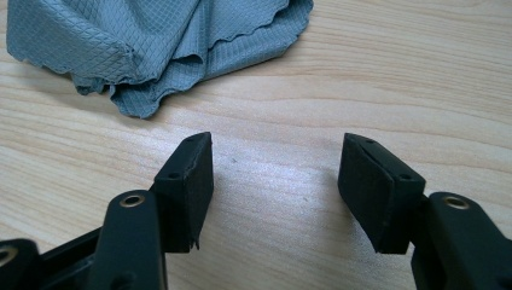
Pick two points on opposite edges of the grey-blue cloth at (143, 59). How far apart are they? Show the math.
Actual size: about 12.6 cm
Edge pixels: (17, 59), (269, 59)
Apparent size = 269 - 17 = 252 px
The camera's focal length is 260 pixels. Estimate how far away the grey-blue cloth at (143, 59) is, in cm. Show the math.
Distance = focal length * actual size / apparent size = 260 * 12.6 / 252 = 13.0 cm
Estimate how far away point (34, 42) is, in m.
0.121
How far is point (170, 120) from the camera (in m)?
0.123
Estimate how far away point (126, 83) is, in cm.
12.5
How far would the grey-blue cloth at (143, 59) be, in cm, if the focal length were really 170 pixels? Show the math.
Distance = focal length * actual size / apparent size = 170 * 12.6 / 252 = 8.5 cm
